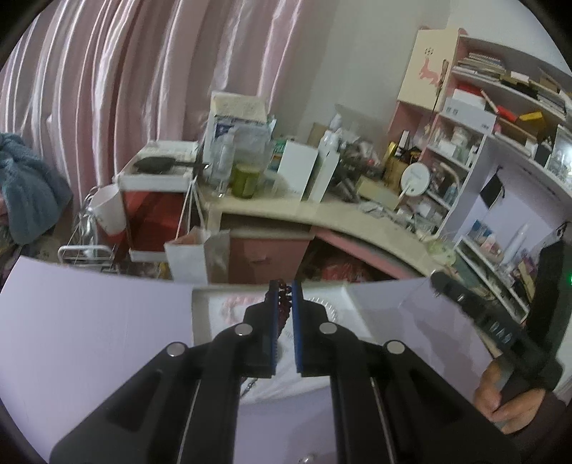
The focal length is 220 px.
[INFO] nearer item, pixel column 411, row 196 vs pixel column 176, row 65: Pixel column 176, row 65.
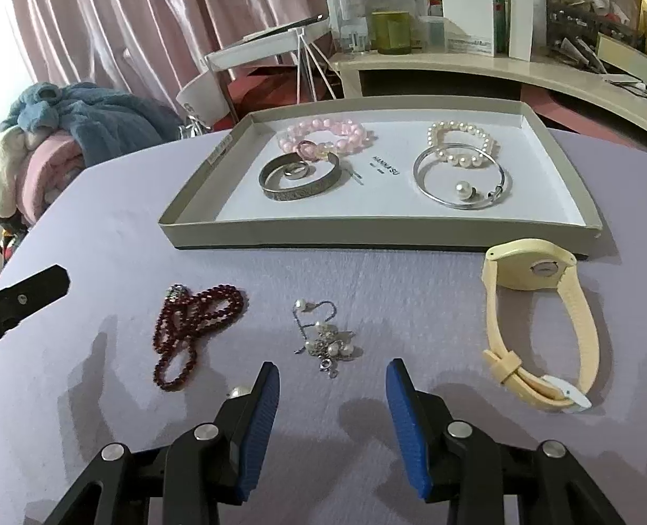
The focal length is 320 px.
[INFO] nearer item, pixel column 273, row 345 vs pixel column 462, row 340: Pixel column 462, row 340.
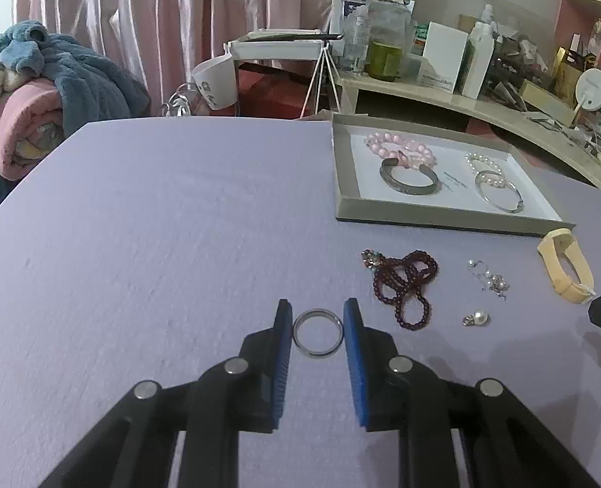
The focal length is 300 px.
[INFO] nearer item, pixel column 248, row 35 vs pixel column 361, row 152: Pixel column 361, row 152.
